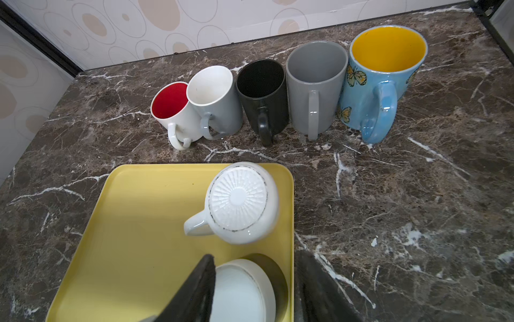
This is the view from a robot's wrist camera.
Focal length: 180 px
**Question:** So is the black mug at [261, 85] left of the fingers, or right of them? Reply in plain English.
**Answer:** For alignment with the black mug at [261, 85], the direction of travel is right.

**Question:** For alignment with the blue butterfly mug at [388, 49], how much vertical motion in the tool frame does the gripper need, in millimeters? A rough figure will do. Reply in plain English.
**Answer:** The up/down move of the end effector in its own frame that lines it up with the blue butterfly mug at [388, 49] is 103 mm up.

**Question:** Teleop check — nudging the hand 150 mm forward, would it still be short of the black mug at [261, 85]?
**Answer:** yes

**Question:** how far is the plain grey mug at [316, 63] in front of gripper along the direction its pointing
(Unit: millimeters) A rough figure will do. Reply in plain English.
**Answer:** Projected onto the approach axis, the distance from the fingertips to the plain grey mug at [316, 63] comes to 245 mm.

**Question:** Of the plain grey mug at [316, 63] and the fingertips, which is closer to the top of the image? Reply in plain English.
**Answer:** The plain grey mug at [316, 63] is nearer the top of the image than the fingertips.

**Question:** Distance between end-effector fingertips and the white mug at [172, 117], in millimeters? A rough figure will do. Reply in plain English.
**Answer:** The gap between the jaw tips and the white mug at [172, 117] is about 284 mm.

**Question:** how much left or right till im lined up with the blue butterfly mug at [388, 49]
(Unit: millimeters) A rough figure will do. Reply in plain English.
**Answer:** The off-center distance of the blue butterfly mug at [388, 49] from the gripper centerline is 187 mm to the right.

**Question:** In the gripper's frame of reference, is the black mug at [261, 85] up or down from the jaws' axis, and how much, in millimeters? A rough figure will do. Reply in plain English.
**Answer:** The up/down move of the end effector in its own frame that lines it up with the black mug at [261, 85] is 53 mm up.

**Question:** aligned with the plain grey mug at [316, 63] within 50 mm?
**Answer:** no

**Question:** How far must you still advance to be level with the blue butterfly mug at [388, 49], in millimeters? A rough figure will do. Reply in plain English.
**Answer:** In the gripper's forward direction, the gap from the tips to the blue butterfly mug at [388, 49] measures 224 mm.

